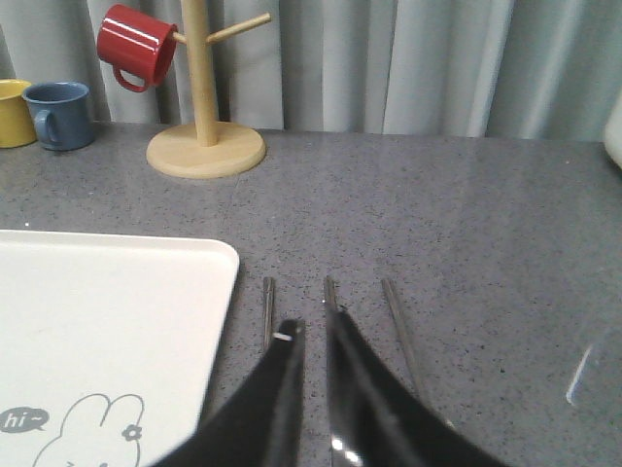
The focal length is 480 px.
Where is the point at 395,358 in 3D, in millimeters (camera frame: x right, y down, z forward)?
(64, 99, 351)

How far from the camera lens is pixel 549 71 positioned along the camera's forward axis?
635 mm

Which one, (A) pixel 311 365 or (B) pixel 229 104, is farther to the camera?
(B) pixel 229 104

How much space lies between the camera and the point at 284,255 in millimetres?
447

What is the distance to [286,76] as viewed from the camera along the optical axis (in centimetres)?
66.1

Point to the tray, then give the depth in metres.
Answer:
[108, 322], 0.369 metres

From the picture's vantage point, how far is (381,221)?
499mm

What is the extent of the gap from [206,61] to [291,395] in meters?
0.53

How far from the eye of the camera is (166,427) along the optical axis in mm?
299

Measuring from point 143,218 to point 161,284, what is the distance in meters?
0.11

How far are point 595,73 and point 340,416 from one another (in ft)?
2.32

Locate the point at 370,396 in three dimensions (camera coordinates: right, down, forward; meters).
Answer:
(0.010, 0.028, 0.078)

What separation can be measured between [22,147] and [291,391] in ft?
2.12

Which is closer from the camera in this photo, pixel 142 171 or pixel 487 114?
pixel 142 171

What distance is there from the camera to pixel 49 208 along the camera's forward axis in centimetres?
49.6

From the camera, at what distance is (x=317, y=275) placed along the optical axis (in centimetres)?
42.4

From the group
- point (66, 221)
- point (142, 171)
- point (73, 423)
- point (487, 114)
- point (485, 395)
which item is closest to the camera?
point (73, 423)

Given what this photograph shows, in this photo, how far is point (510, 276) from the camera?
1.417ft
